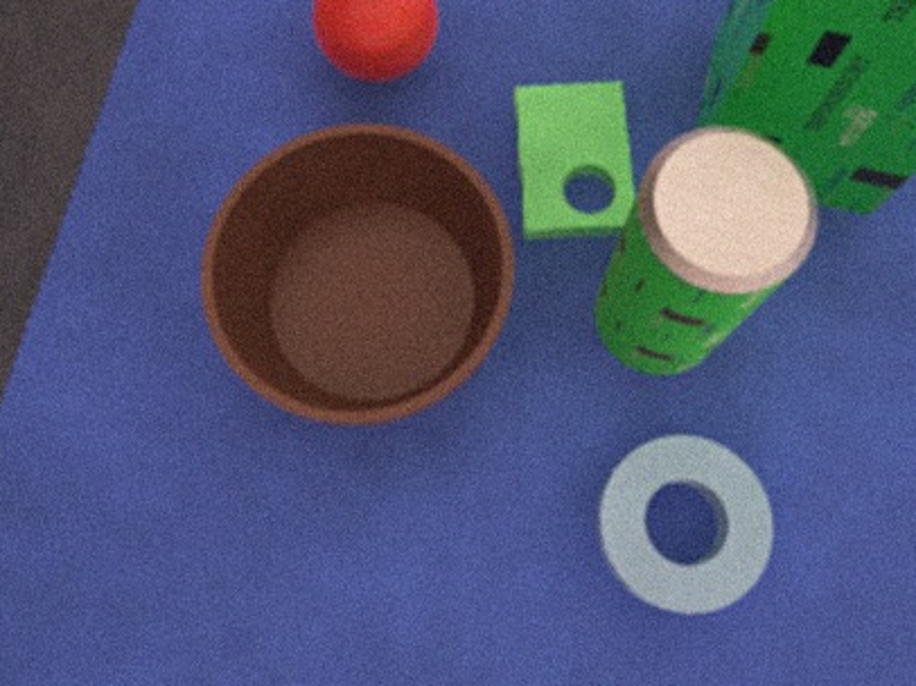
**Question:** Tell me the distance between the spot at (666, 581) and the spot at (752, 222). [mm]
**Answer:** 153

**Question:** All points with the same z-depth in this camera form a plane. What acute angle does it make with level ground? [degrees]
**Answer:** 13

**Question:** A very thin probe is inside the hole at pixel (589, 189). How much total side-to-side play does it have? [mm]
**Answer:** 23

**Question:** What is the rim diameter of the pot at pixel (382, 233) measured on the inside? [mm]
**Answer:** 112

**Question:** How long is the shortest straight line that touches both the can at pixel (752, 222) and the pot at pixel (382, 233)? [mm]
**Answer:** 35

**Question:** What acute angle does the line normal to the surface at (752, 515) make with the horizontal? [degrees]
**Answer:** 90

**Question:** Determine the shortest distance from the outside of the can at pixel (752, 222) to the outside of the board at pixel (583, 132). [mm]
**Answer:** 12

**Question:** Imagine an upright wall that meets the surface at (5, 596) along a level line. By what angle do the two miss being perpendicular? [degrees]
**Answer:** 0

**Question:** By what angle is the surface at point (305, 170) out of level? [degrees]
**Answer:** 80

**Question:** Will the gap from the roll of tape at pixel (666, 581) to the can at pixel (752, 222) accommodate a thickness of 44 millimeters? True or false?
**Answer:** false

